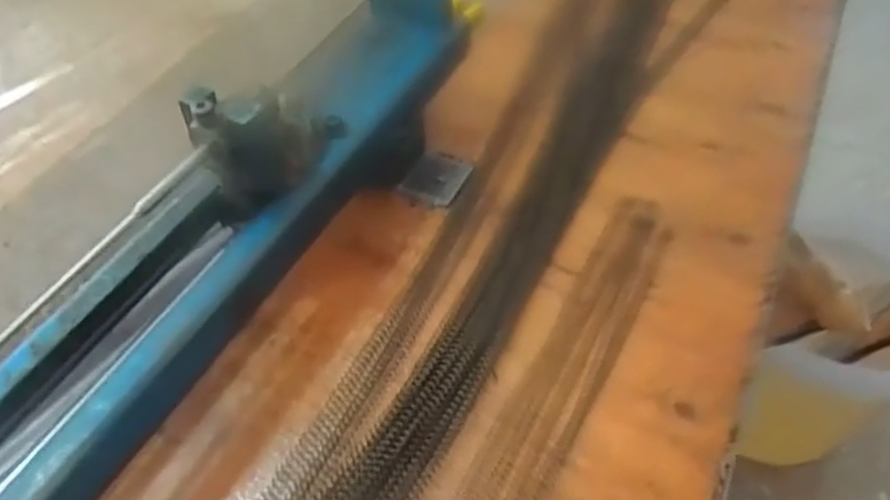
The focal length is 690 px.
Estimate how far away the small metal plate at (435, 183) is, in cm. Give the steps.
Edges: (449, 154), (420, 202)
Actual size ≈ 4.6 cm
Size in pixels = √((449 − 420)² + (202 − 154)²) = 56 px
Depth = focal length × actual size ÷ size in pixels = 690 × 4.6 ÷ 56 = 56.7 cm
